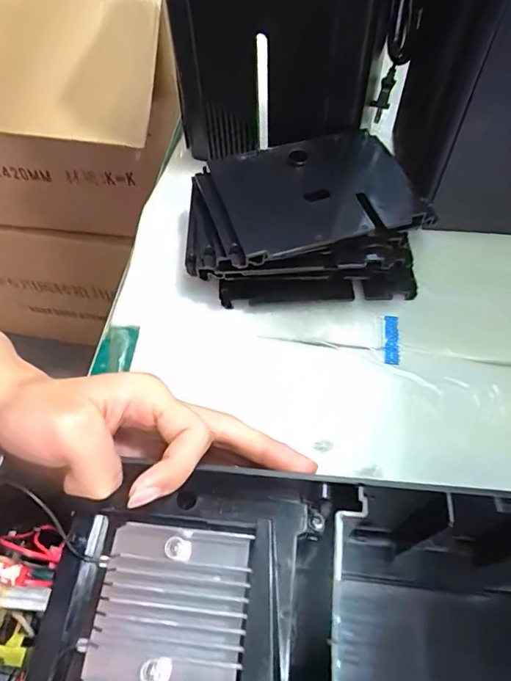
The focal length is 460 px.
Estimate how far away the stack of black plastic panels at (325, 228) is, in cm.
43.3
